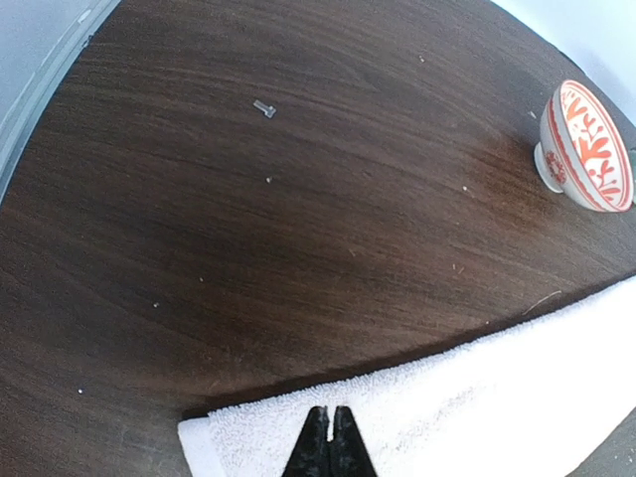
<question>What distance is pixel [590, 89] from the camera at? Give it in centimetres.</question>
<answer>33.2 centimetres.</answer>
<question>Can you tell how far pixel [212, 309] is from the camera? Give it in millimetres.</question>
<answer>153 millimetres.</answer>
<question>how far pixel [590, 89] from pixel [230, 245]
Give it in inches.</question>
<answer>19.9 inches.</answer>
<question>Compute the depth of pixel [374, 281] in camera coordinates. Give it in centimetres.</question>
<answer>17.9 centimetres.</answer>
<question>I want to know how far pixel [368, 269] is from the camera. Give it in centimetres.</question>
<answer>18.0 centimetres.</answer>
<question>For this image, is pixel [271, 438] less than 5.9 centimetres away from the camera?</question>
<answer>No.</answer>
